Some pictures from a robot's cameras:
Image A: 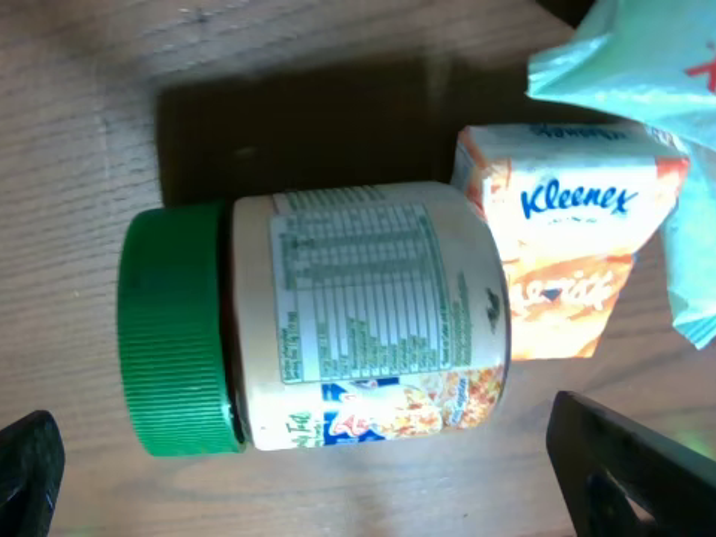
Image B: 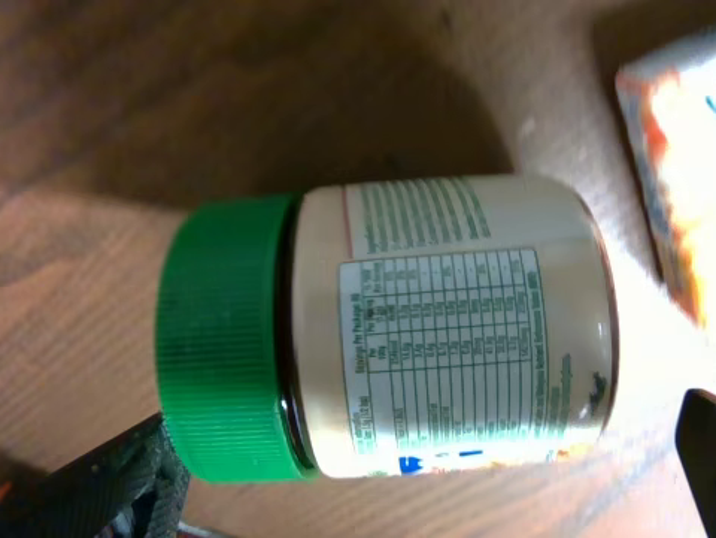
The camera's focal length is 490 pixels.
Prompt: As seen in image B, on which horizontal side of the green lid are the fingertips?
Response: Right.

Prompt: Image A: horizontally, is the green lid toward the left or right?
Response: Left.

